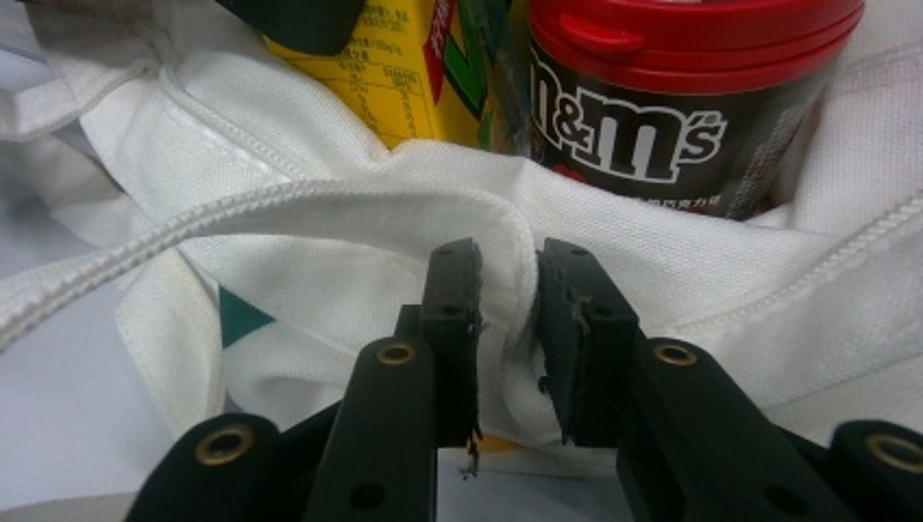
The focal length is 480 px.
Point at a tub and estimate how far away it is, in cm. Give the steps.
Location: (656, 120)
Endpoints: (532, 109), (804, 109)
Size in pixels = 804 - 532 = 272 px
Real size ~ 5.4 cm
Depth = focal length * real size / size in pixels = 480 * 5.4 / 272 = 9.5 cm
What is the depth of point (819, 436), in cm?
8.9
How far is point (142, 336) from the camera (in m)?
0.12
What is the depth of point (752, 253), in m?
0.09
